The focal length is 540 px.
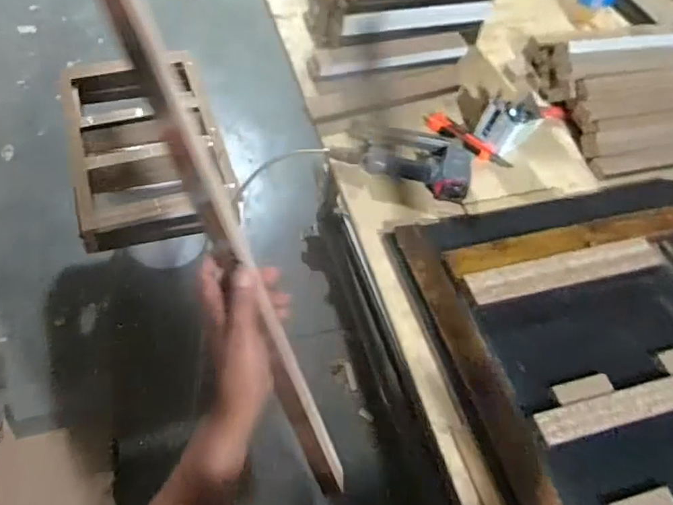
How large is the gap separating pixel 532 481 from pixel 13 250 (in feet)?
5.503

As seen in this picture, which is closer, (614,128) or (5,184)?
(614,128)

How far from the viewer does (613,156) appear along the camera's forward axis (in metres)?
1.015

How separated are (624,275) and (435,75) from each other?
1.710ft

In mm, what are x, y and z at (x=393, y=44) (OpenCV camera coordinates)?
(108, -409, 1064)

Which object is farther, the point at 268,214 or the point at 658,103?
the point at 268,214

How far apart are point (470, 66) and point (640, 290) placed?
1.763ft

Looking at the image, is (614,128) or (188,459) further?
(614,128)

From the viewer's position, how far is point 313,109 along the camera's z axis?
3.285ft

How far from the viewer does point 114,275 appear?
1578mm

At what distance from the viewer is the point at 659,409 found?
74.1 centimetres

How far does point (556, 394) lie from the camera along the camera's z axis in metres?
0.752

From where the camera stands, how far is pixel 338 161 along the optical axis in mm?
927

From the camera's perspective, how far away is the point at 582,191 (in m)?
0.981

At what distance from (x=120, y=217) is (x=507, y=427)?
3.075ft

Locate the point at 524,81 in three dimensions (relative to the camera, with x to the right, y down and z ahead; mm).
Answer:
(367, -340, 1105)

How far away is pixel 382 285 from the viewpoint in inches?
32.71

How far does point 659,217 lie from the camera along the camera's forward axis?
91.0cm

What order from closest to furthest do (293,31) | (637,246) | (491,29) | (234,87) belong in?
(637,246)
(293,31)
(491,29)
(234,87)

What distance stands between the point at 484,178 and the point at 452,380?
388mm

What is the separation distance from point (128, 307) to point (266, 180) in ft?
2.276

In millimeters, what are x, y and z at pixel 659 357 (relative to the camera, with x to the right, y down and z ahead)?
(449, 146, 811)

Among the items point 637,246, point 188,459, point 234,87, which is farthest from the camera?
point 234,87
